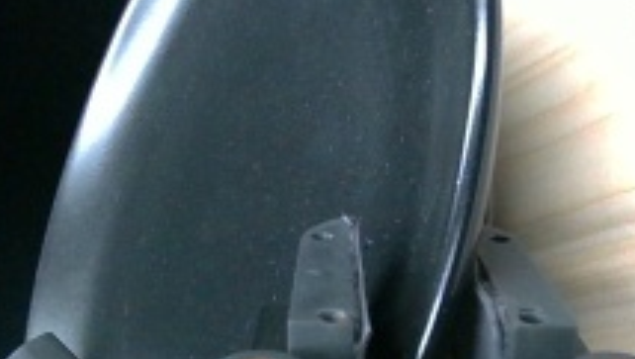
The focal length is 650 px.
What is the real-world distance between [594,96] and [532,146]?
0.018 m

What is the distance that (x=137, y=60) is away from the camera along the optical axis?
268mm

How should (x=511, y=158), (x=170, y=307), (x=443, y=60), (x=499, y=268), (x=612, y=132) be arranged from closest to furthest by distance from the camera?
1. (x=499, y=268)
2. (x=443, y=60)
3. (x=612, y=132)
4. (x=511, y=158)
5. (x=170, y=307)

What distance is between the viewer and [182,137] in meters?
0.238

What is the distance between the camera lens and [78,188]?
10.68 inches

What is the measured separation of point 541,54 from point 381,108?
0.152ft

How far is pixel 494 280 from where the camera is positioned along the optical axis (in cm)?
8.1

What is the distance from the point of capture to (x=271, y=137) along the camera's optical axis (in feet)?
0.651

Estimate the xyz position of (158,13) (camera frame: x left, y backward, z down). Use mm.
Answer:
(62, -263, -65)

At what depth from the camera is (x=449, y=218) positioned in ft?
0.281

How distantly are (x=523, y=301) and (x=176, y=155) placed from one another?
0.596ft

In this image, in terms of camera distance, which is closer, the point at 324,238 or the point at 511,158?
the point at 324,238

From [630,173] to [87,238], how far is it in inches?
7.89

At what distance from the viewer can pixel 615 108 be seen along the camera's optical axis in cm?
14.1

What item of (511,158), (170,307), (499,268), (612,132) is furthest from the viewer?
(170,307)

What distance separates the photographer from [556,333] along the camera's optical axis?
0.228 ft

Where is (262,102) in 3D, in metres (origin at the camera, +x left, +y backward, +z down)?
(0.017, -0.207, -0.024)

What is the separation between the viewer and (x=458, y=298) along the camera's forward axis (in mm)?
83

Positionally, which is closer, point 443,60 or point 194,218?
point 443,60

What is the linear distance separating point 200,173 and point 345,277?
14.6 centimetres

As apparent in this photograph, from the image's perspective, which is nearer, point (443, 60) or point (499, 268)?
point (499, 268)

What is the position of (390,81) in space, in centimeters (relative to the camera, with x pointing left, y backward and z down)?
(-1.7, -15.1, -2.2)
